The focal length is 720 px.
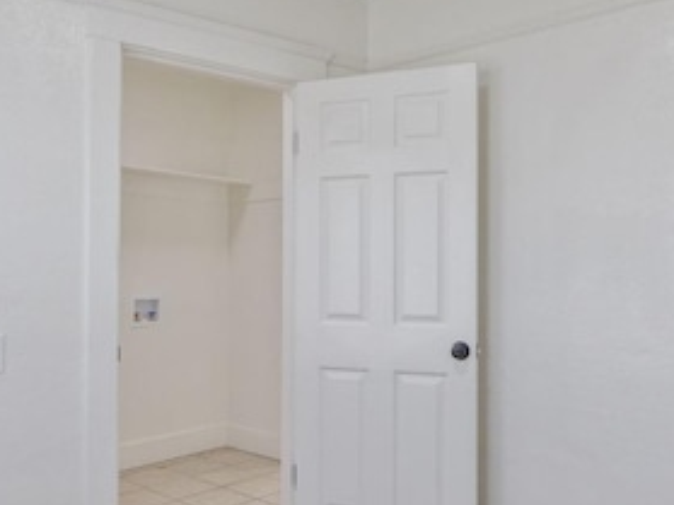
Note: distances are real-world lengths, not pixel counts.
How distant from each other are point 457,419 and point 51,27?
6.86 ft

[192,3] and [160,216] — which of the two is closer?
[192,3]

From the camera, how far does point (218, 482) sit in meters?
4.28

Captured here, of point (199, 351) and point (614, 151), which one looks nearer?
point (614, 151)

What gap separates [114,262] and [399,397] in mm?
1255

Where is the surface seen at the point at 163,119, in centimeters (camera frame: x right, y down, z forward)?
(-115, -87, 487)

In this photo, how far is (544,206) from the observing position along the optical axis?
2.82 meters

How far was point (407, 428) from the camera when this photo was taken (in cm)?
295

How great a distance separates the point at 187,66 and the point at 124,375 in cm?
244

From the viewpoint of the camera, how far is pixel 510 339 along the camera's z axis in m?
2.91

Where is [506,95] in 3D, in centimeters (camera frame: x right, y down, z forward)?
(70, -64, 296)

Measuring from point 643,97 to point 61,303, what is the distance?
2188 millimetres

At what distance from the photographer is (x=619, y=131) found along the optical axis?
2615mm

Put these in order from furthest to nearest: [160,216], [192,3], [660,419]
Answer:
1. [160,216]
2. [192,3]
3. [660,419]

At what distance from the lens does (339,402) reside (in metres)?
3.08

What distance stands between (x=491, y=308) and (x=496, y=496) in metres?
0.79

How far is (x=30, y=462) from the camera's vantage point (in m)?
2.47

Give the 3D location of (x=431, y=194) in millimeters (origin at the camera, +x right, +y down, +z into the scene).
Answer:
(389, -230, 2942)

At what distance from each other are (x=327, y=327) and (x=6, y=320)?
49.7 inches

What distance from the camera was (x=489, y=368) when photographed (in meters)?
2.98

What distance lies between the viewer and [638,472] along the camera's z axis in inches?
98.9

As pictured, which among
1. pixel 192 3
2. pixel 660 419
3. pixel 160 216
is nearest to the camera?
pixel 660 419
